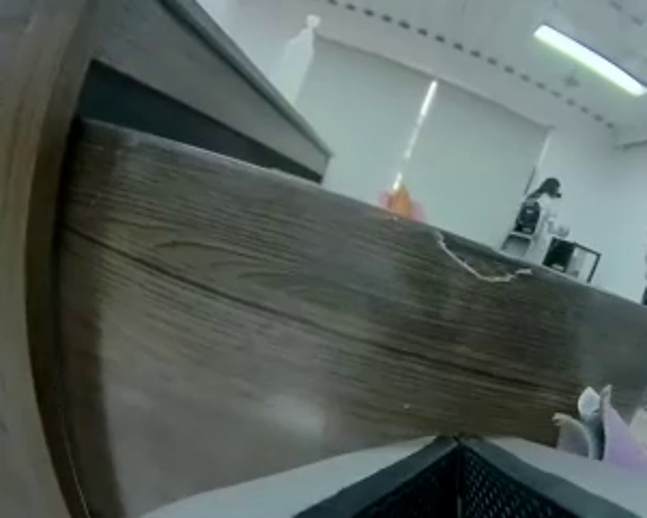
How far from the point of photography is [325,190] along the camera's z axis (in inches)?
5.67

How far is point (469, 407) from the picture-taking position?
0.14 m

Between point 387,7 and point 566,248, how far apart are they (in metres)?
3.63

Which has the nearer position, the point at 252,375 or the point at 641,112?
the point at 252,375

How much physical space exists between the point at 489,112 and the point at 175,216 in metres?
4.58

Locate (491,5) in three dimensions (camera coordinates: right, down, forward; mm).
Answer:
(1384, -2524, 2424)

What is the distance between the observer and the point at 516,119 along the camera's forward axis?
143.23 inches

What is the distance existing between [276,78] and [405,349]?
78.8 cm

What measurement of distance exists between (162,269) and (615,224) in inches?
182.23

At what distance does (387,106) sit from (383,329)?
4.39 metres

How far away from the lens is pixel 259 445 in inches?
7.23

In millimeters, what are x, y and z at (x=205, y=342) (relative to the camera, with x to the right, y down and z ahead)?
(-63, 43, 176)

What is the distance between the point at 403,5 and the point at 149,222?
424.2 centimetres

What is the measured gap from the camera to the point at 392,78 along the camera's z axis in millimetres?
3909

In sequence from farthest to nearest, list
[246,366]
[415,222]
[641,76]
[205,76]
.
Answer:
[641,76]
[205,76]
[246,366]
[415,222]

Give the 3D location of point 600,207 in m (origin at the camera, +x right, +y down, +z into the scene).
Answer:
(3.688, -0.786, 3.338)

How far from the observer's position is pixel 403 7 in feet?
10.53

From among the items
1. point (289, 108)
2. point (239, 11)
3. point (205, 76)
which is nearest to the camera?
point (205, 76)

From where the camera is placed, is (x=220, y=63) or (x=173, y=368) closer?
(x=173, y=368)

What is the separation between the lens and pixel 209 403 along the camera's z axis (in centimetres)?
18.6

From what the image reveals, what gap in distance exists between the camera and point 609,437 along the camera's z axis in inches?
3.84

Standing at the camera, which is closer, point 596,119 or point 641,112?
point 641,112

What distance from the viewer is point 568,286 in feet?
0.38
